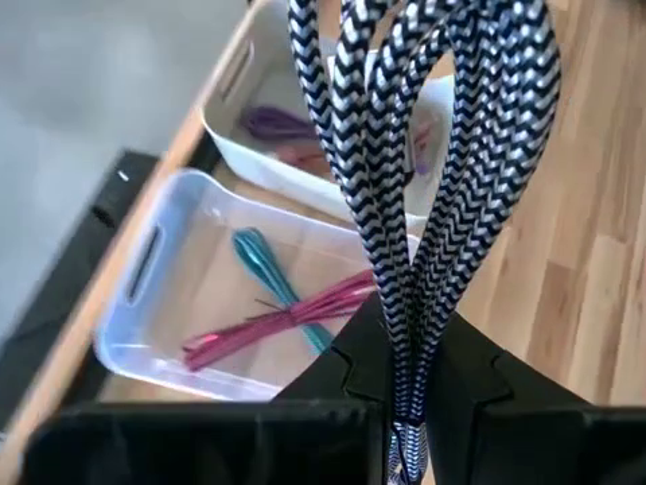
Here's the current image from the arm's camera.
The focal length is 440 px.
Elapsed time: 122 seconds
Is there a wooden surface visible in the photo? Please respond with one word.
Yes

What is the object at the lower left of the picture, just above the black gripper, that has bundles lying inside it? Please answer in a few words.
A clear plastic bin

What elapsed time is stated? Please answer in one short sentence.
The stated elapsed time is 122 seconds.

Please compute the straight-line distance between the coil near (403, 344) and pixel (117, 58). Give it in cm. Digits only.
152.4

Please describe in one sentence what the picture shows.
A black gripper holds a bundle of black and silver zigzag-patterned cable above a wooden table, on which two plastic bins contain further bundles of colored cable.

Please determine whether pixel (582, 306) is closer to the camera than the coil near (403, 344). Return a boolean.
false

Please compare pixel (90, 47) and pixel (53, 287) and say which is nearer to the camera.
pixel (53, 287)

